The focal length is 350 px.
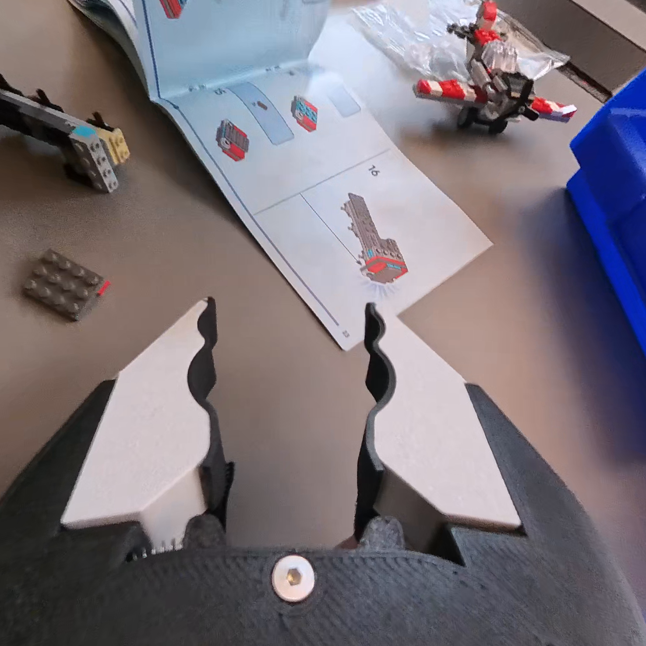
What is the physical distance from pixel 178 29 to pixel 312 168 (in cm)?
10.1

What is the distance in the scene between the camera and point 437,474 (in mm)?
71

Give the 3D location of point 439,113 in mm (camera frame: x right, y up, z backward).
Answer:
(84, 155, -279)

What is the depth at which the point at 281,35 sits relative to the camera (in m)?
0.237

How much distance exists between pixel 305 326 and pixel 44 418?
127mm

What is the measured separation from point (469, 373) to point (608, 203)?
0.435 feet

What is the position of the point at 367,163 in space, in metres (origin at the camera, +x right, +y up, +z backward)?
(0.027, 0.105, -0.242)

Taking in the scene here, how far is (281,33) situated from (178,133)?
0.095 metres

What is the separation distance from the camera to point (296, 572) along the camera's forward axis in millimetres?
51

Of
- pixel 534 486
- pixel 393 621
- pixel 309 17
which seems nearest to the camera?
pixel 393 621

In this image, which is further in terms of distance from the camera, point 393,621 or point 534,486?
point 534,486

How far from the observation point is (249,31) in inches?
8.65

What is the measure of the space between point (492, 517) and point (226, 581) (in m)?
0.047

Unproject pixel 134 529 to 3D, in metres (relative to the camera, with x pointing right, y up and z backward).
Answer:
(-0.033, -0.036, -0.056)

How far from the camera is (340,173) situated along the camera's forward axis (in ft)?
0.765

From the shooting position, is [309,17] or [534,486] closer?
[534,486]

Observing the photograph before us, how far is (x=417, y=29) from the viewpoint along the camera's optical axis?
311 mm

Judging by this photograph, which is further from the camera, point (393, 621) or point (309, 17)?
point (309, 17)

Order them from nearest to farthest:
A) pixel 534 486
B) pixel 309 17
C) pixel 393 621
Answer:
pixel 393 621, pixel 534 486, pixel 309 17

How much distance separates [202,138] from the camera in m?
0.214

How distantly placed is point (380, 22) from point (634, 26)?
27.7 centimetres

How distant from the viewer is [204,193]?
20.7 cm

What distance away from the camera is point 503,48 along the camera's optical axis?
0.853ft
